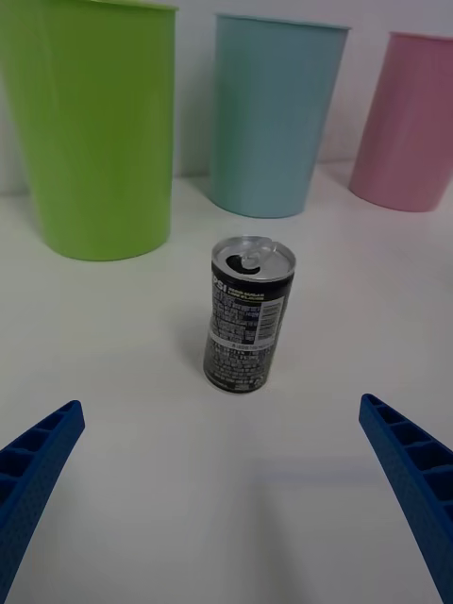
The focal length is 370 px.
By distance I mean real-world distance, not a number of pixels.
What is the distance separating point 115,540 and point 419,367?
254mm

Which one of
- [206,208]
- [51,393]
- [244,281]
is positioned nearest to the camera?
[244,281]

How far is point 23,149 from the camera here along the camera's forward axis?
0.34 meters

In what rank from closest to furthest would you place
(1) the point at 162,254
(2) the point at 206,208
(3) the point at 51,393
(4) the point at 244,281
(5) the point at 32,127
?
1. (4) the point at 244,281
2. (3) the point at 51,393
3. (5) the point at 32,127
4. (1) the point at 162,254
5. (2) the point at 206,208

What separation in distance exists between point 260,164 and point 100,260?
23.3cm

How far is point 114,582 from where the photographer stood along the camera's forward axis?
175mm

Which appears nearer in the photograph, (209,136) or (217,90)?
(217,90)

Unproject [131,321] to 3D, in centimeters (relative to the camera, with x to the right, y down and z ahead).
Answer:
(-8.1, 1.5, 32.2)

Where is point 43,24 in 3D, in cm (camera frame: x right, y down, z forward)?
(-13.1, -20.3, 26.6)

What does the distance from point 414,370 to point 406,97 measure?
1.343 feet

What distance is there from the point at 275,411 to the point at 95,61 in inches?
11.68

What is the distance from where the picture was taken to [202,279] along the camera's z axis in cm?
38.3

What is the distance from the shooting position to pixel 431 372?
30.0 cm

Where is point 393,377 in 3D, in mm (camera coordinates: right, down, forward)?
(133, 58, 292)

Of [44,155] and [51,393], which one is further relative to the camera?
[44,155]

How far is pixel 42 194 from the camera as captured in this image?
359 mm

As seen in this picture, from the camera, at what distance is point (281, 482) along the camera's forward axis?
0.718 feet

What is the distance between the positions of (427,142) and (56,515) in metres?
0.60

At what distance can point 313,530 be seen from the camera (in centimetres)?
20.0

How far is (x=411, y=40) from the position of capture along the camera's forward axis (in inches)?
18.83

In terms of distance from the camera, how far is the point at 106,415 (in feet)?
0.80

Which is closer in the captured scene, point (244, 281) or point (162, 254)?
point (244, 281)

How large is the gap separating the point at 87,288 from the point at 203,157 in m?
0.36
